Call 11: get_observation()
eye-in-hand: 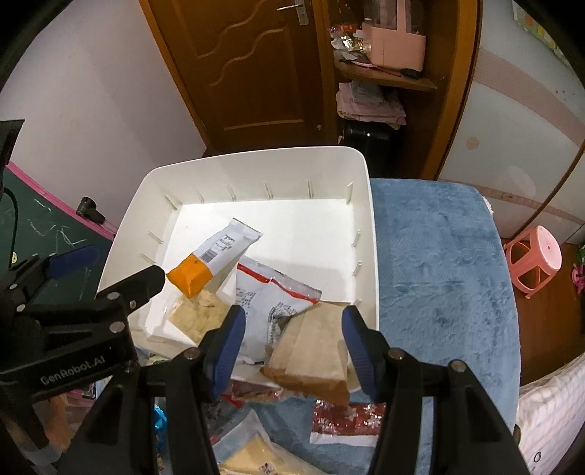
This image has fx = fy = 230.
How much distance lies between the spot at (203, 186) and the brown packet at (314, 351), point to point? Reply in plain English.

Between the spot at (203, 186) and the brown packet at (314, 351), the distance is 27.3 cm.

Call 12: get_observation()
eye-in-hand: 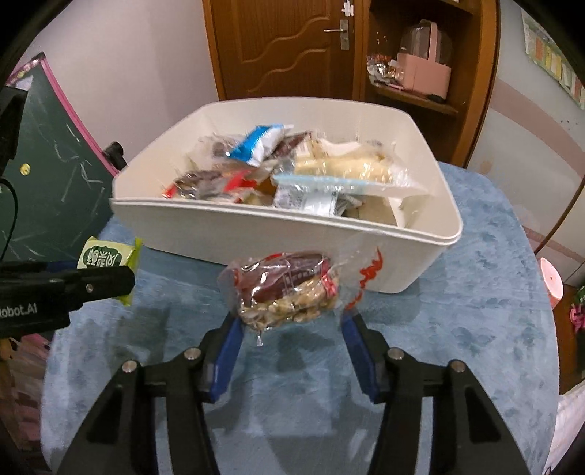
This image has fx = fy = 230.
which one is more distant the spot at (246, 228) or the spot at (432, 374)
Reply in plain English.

Checking the spot at (246, 228) against the spot at (432, 374), the farther from the camera turns out to be the spot at (246, 228).

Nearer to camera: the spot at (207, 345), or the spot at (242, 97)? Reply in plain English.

Comparing the spot at (207, 345) and the spot at (242, 97), the smaller distance from the camera belongs to the spot at (207, 345).

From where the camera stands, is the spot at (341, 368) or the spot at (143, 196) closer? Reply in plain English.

Of the spot at (341, 368) and the spot at (143, 196), the camera is closer to the spot at (341, 368).

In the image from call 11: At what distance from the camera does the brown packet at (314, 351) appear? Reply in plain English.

Relative to the camera, the brown packet at (314, 351) sits at a depth of 15.1 cm.

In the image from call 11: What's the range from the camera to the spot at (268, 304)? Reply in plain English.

The distance from the camera to the spot at (268, 304) is 18.7 cm.

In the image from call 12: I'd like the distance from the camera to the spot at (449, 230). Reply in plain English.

Measured from the camera, the spot at (449, 230) is 12.1 cm away.

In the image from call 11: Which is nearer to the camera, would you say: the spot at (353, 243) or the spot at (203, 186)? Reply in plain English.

Checking the spot at (353, 243) against the spot at (203, 186), the one with less depth is the spot at (353, 243).

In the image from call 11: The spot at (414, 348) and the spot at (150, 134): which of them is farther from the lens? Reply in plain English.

Of the two, the spot at (414, 348) and the spot at (150, 134), the farther is the spot at (150, 134).

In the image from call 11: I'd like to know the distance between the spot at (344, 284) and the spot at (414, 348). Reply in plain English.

Going straight from the spot at (344, 284) to the spot at (414, 348) covers 11.1 cm.

